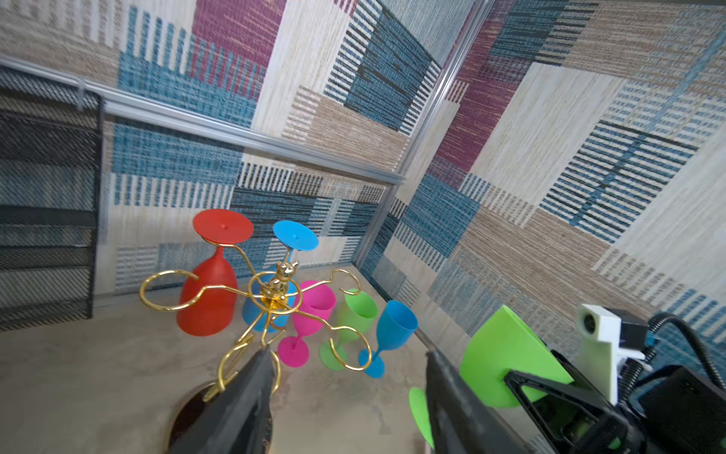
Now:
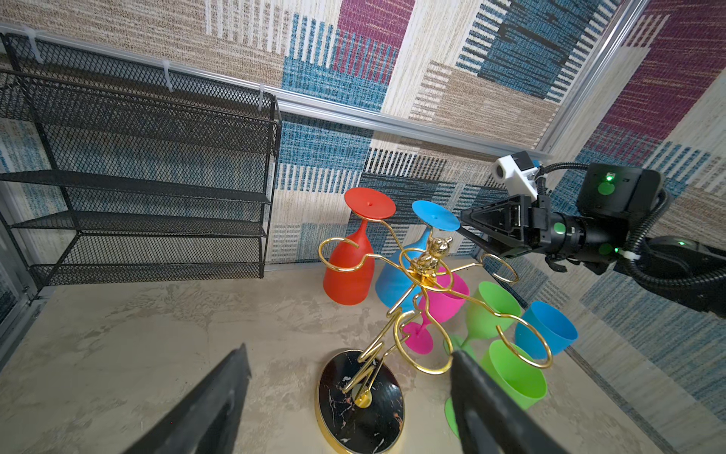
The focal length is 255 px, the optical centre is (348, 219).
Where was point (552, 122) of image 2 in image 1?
[405, 150]
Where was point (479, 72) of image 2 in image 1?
[344, 102]
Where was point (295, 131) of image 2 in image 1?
[142, 138]
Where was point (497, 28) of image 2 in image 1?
[356, 68]
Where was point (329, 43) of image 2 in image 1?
[182, 48]
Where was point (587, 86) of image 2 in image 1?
[426, 125]
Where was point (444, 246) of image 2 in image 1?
[289, 270]
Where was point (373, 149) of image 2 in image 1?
[246, 163]
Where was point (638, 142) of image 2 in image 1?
[455, 172]
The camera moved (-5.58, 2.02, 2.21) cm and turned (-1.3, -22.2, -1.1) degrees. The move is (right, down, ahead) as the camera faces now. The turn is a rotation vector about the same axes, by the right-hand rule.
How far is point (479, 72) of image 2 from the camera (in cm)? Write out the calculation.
Match in image 1: (344, 102)
Lens distortion: small, but non-square pixels can throw off triangulation
Depth by eye ≈ 57.8 cm
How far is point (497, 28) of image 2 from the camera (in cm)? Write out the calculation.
Match in image 1: (356, 68)
Lens distortion: small, but non-square pixels can throw off triangulation
Depth by eye ≈ 53.3 cm
